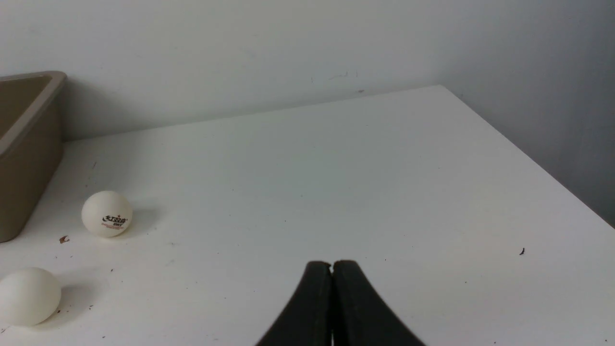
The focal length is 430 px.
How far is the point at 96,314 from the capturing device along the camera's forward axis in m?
0.322

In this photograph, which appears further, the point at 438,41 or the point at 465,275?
the point at 438,41

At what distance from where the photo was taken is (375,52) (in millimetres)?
583

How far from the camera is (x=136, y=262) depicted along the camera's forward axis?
36.3cm

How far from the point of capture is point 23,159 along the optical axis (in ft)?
1.273

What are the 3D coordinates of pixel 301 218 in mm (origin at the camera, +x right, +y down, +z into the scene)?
(-14, 35, 396)

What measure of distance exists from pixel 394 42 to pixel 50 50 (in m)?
0.416

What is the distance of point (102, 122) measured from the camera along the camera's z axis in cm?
56.0

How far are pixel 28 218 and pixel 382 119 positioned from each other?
0.399 meters

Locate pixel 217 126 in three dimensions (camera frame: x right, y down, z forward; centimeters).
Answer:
(-12.8, -7.1, 56.4)

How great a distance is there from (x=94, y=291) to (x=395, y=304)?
0.231 m

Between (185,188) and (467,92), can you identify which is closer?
(185,188)

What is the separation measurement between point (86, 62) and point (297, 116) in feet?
0.847

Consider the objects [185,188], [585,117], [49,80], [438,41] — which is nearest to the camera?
[185,188]

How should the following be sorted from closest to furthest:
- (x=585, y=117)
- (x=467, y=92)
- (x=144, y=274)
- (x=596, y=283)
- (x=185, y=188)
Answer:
(x=596, y=283) < (x=144, y=274) < (x=185, y=188) < (x=467, y=92) < (x=585, y=117)

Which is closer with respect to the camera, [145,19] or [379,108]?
[145,19]

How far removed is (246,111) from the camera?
594 mm

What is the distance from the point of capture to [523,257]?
0.339 metres

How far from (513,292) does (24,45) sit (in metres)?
0.553

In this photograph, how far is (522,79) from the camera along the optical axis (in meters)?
0.653

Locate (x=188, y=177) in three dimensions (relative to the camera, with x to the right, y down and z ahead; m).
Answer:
(-0.137, -0.004, 0.467)

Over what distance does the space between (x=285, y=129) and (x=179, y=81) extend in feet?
0.486

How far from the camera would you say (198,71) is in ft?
1.802
